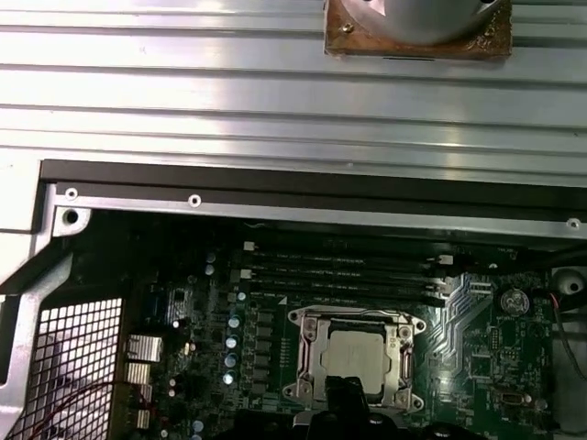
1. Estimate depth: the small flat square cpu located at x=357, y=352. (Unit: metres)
Approximately 0.26 metres.
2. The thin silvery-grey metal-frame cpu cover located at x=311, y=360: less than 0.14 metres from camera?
No.
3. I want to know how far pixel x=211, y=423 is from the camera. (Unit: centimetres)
Somewhere near 27 centimetres.
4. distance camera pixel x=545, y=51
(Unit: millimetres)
Estimated at 311 millimetres.
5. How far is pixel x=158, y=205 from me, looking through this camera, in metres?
The camera is 0.14 metres from pixel x=158, y=205.
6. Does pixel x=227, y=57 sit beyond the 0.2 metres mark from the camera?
Yes.
